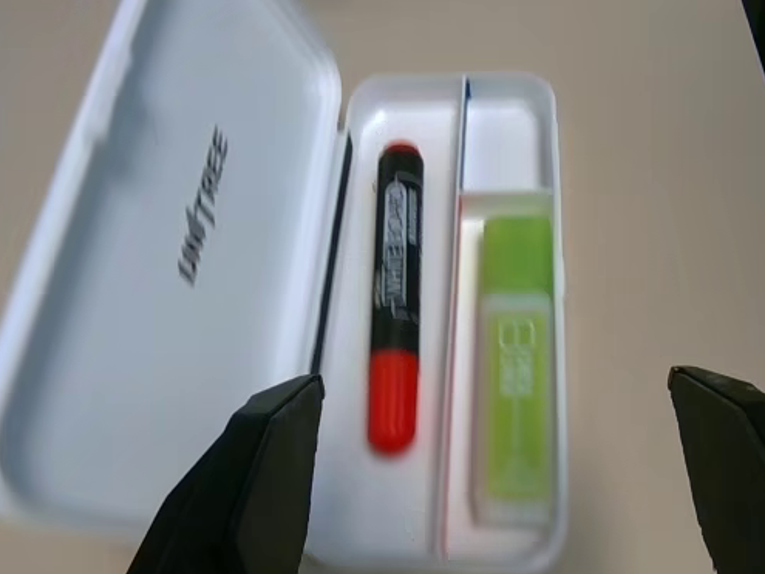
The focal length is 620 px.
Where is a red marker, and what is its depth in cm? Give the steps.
Location: (393, 382)
Opposite edges: (374, 297), (419, 298)
Apparent size = √((419 − 374)² + (298 − 297)²) = 45 px
Real size ≈ 1.6 cm
Distance from the camera = focal length × real size ÷ apparent size = 620 × 1.6 ÷ 45 = 22.0 cm
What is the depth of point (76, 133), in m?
0.145
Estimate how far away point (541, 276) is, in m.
0.220
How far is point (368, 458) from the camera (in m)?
0.201
